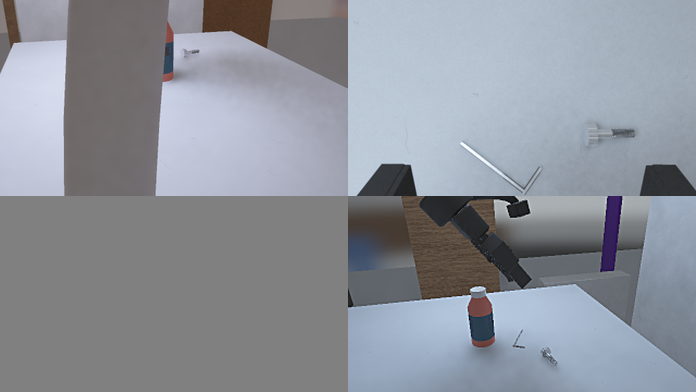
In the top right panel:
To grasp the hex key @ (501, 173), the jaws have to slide left.
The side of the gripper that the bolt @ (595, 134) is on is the right.
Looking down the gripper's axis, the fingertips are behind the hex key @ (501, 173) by 10.7 centimetres.
